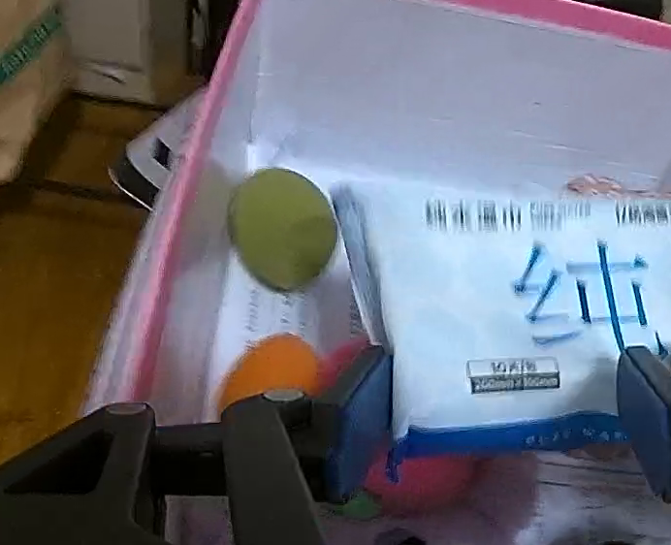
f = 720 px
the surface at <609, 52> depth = 270 mm.
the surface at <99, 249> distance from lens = 1121 mm.
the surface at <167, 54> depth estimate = 1286 mm.
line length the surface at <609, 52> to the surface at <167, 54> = 1146 mm.
